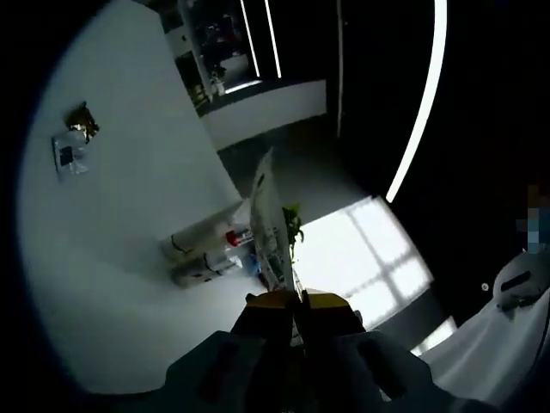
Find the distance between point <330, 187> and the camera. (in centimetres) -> 281.6 cm.
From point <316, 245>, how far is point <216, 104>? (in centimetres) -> 257.4 cm.
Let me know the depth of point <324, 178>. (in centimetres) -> 289.7 cm.
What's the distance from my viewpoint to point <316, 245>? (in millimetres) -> 2410 mm.
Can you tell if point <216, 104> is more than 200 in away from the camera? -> Nope.
